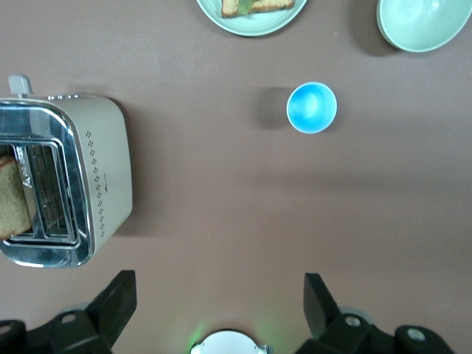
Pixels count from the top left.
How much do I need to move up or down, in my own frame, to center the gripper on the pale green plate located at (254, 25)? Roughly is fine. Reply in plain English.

In the gripper frame, the vertical correction needed to align with the pale green plate located at (254, 25) is 29 cm up.

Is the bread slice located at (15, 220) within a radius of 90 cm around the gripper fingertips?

yes

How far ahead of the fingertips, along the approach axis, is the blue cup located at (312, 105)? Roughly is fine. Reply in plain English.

The approach-axis offset between the TCP and the blue cup located at (312, 105) is 36 cm.

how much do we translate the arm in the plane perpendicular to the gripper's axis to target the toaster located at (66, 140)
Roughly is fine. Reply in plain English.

The horizontal and vertical correction to target the toaster located at (66, 140) is 22 cm left and 10 cm up.

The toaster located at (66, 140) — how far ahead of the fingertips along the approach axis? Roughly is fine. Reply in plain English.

The gripper's remaining advance to be level with the toaster located at (66, 140) is 22 cm.

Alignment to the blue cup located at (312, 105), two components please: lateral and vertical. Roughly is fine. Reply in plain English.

To center the blue cup located at (312, 105) on the tool axis, the gripper moves 14 cm right and 17 cm up.

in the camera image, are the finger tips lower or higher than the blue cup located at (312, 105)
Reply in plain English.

The finger tips are lower in the camera image.

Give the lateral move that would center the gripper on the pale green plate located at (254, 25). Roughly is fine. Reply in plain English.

The left-right offset of the pale green plate located at (254, 25) with respect to the end effector is 4 cm right.

